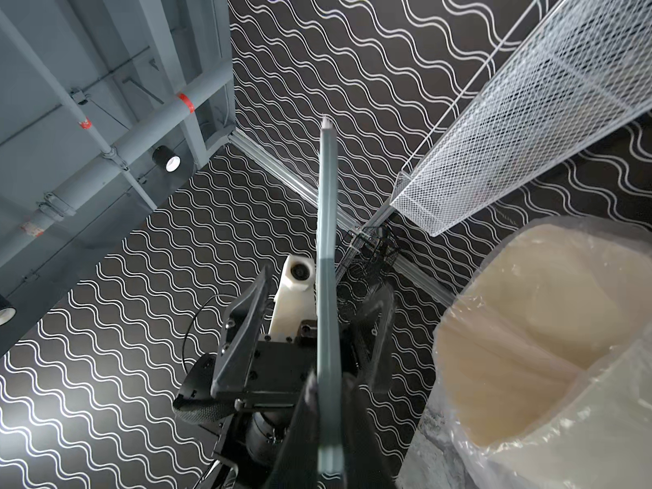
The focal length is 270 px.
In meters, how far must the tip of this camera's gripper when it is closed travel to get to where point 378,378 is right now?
0.140

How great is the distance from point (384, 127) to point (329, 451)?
0.601 meters

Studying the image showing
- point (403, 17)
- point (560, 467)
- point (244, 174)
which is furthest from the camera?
point (244, 174)

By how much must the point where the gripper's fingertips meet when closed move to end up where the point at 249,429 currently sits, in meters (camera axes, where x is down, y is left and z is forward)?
(0.111, 0.070, 0.160)

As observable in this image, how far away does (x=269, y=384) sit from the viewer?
207 millimetres

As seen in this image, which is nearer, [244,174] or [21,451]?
[21,451]

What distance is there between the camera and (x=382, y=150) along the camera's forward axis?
0.637m

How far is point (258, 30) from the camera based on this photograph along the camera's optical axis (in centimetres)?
60.0

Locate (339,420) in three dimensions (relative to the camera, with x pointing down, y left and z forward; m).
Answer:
(0.047, -0.004, 0.080)

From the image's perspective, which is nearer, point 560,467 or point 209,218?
point 560,467

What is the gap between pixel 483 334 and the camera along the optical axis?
0.368 meters

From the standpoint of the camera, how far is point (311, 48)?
0.552 meters

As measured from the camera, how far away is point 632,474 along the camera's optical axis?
17.5cm

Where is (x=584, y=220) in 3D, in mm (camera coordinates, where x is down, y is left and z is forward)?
(-23, -261, 273)

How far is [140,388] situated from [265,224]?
505 millimetres

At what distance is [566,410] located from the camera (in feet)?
0.614

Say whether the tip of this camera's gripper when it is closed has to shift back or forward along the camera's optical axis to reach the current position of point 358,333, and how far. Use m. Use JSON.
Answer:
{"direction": "forward", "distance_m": 0.154}

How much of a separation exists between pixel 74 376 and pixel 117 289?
0.653ft

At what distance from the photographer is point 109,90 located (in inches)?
99.89

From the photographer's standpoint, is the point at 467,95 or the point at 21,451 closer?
the point at 467,95

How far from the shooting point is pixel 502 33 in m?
0.356

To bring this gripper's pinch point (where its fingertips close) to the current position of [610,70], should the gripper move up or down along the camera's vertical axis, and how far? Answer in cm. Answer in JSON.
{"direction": "up", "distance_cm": 18.7}

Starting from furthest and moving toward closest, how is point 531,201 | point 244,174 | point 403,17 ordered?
1. point 244,174
2. point 531,201
3. point 403,17

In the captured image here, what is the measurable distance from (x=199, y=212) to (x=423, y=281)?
29.56 inches

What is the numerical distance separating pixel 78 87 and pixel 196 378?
3.181 metres

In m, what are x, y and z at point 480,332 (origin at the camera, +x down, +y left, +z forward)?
(0.111, -0.209, 0.370)

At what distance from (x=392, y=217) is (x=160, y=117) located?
7.250 ft
